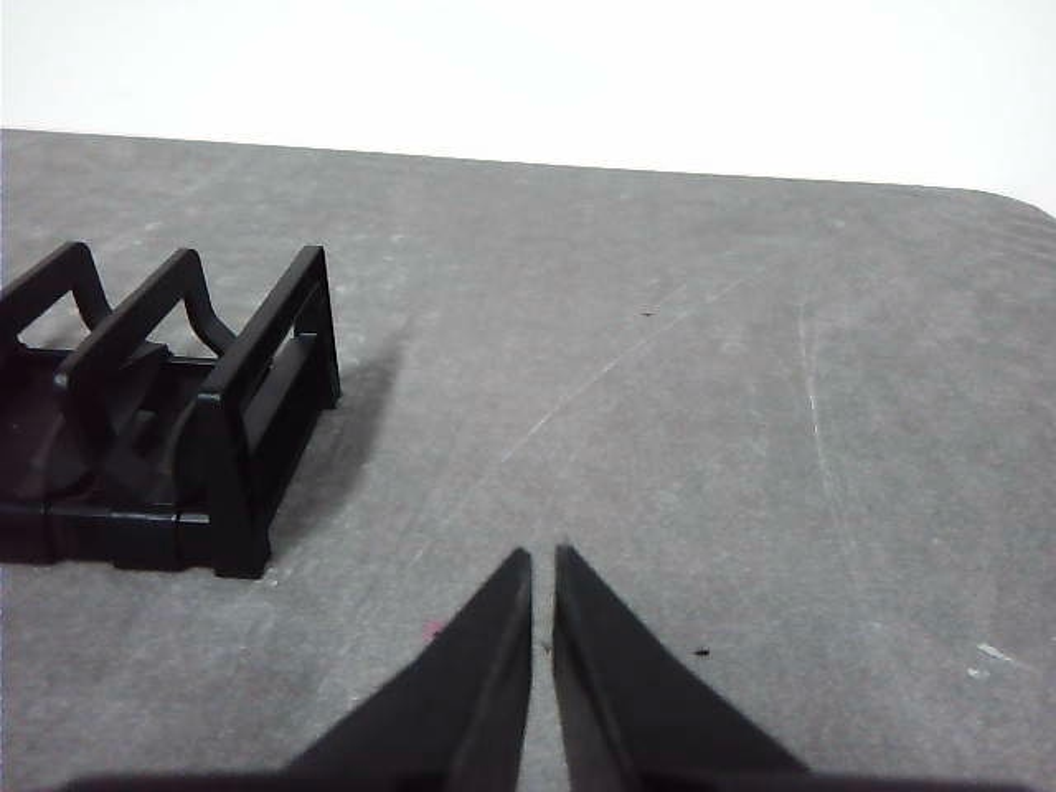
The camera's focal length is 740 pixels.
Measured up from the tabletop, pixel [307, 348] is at 4 centimetres.
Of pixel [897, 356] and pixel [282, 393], pixel [897, 356] is lower.
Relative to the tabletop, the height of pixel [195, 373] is 2 centimetres.
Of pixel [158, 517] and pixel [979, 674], pixel [979, 674] is lower.
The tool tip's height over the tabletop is 12 centimetres.
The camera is 21 centimetres above the tabletop.
